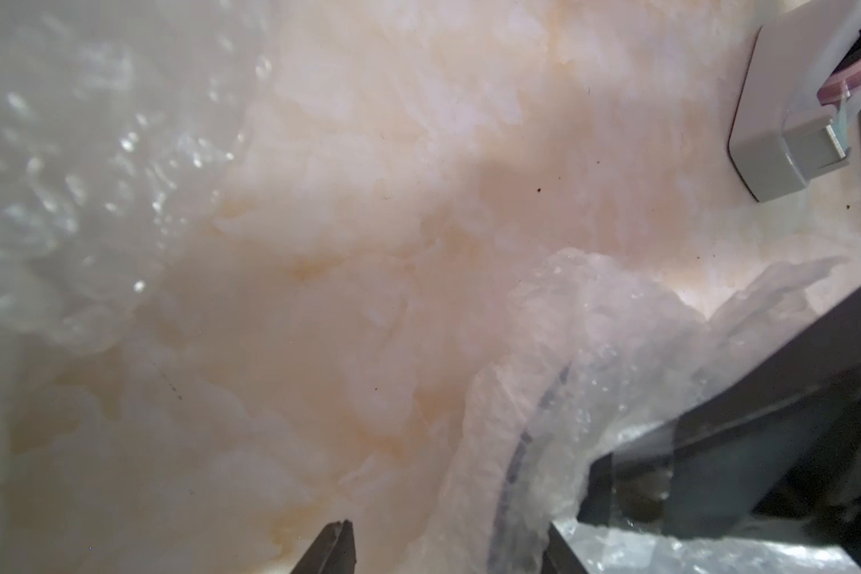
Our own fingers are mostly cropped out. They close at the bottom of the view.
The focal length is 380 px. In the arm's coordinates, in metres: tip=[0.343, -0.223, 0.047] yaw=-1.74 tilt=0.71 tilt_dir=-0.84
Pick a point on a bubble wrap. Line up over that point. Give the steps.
Bubble wrap: at (54, 105)
Spot straight below the gripper: (385, 505)
Offset right in the image ≈ -0.084 m
Offset up in the image ≈ 0.098 m
Image right, in the arm's axes = (cos(yaw), sin(yaw)) = (cos(-1.74), sin(-1.74)) = (-0.168, -0.986)
Image up, in the arm's axes = (-sin(yaw), cos(yaw)) = (0.986, -0.168)
Move = offset right · image right + offset up · image up = -0.084 · (-0.168, -0.986) + 0.098 · (0.986, -0.168) = (0.111, 0.066) m
Goal = tip + move = (0.343, -0.223) + (0.111, 0.066) = (0.454, -0.157) m
Length of the move = √(0.111² + 0.066²) = 0.129 m
Lined up to begin with (within 0.02 m)? 0.129 ≥ 0.02, so no
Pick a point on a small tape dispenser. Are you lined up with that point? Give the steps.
Small tape dispenser: at (825, 53)
Spot straight below the gripper: (385, 505)
Offset right in the image ≈ 0.241 m
Offset up in the image ≈ 0.204 m
Image right, in the arm's axes = (cos(yaw), sin(yaw)) = (cos(-1.74), sin(-1.74)) = (-0.168, -0.986)
Image up, in the arm's axes = (-sin(yaw), cos(yaw)) = (0.986, -0.168)
Move = offset right · image right + offset up · image up = 0.241 · (-0.168, -0.986) + 0.204 · (0.986, -0.168) = (0.161, -0.272) m
Goal = tip + move = (0.343, -0.223) + (0.161, -0.272) = (0.504, -0.495) m
Length of the move = √(0.161² + (-0.272)²) = 0.316 m
Lined up (within 0.02 m)? 0.316 ≥ 0.02, so no
